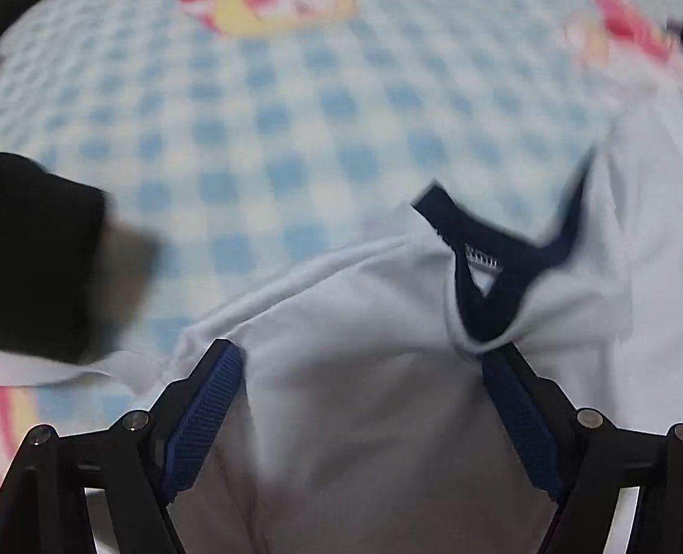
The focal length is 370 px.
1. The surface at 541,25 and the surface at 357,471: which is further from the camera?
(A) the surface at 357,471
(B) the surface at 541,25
(B) the surface at 541,25
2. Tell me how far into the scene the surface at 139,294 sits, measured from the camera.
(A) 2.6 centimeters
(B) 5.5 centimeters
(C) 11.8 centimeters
(C) 11.8 centimeters
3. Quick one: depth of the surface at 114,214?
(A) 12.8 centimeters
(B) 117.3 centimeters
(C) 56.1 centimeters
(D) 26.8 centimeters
(A) 12.8 centimeters
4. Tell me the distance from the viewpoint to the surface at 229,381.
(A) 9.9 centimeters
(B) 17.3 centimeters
(A) 9.9 centimeters
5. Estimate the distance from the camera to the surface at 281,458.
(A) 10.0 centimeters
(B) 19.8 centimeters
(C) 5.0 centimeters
(A) 10.0 centimeters
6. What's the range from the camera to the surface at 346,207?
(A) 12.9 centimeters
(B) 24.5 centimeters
(A) 12.9 centimeters
